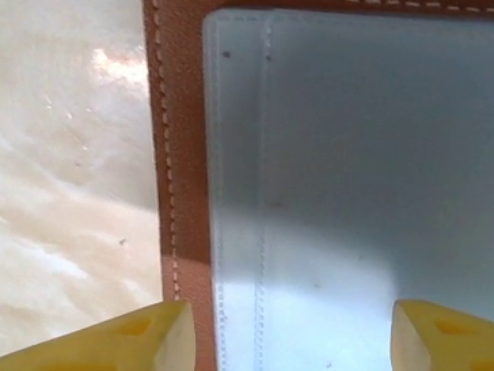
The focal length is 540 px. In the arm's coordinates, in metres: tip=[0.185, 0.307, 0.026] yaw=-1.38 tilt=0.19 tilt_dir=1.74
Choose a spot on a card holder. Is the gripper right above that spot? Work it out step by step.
Card holder: pixel (306, 219)
Going straight down, the gripper lands at: (304, 277)
Offset right in the image ~ 0.000 m
Offset up in the image ~ 0.013 m
Image right, in the arm's axes = (cos(yaw), sin(yaw)) = (cos(-1.38), sin(-1.38)) = (0.190, -0.982)
Image up, in the arm's axes = (-sin(yaw), cos(yaw)) = (0.982, 0.190)
Move = offset right * image right + offset up * image up = 0.000 * (0.190, -0.982) + 0.013 * (0.982, 0.190) = (0.013, 0.002) m
Goal = tip + move = (0.185, 0.307) + (0.013, 0.002) = (0.198, 0.309) m
Distance to move = sqrt(0.013**2 + 0.002**2) = 0.013 m
Lined up (within 0.02 m)? 0.013 < 0.02, so yes
